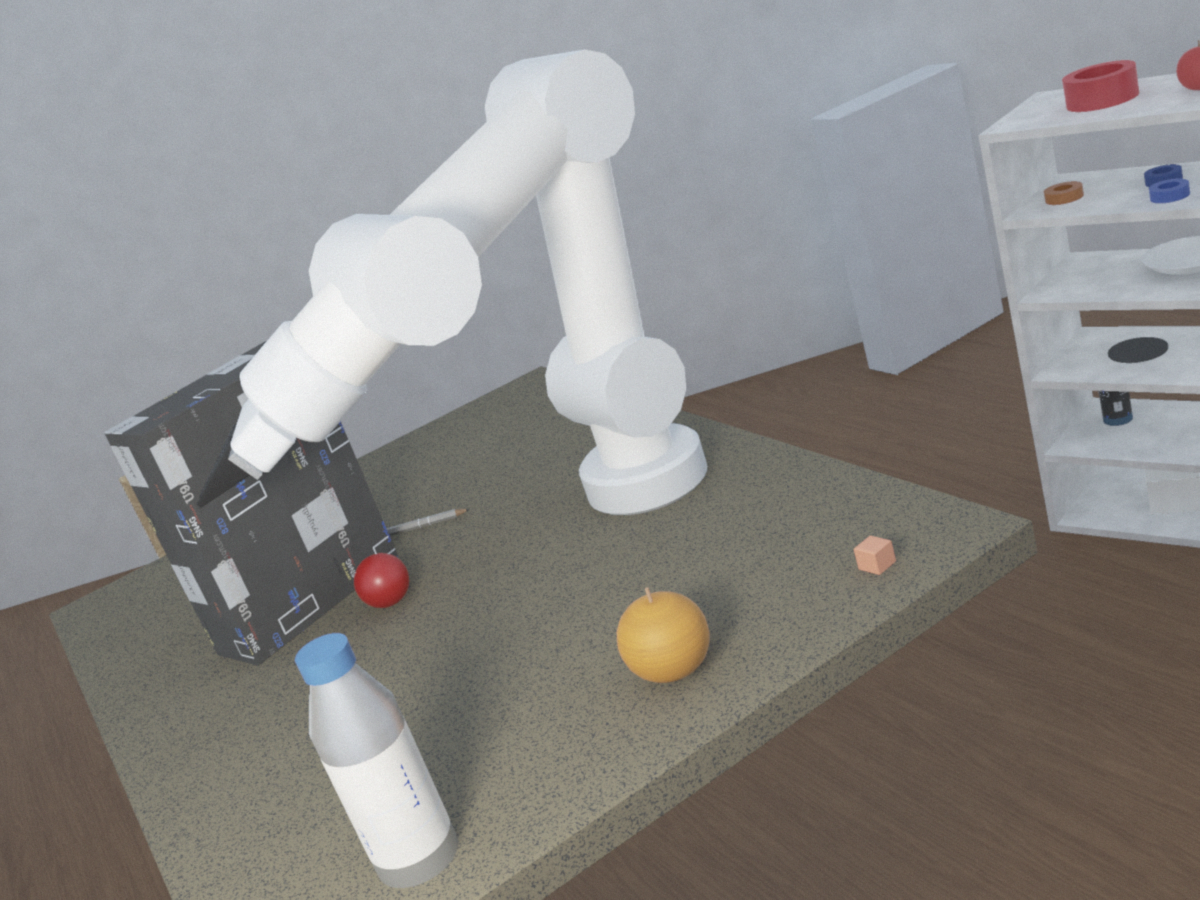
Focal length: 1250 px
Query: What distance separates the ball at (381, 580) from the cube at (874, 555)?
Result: About 40.1 cm.
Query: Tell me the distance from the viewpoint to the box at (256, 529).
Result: About 101.3 cm.
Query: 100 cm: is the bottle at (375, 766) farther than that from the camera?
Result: No.
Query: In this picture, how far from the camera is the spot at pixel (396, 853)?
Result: About 71.1 cm.
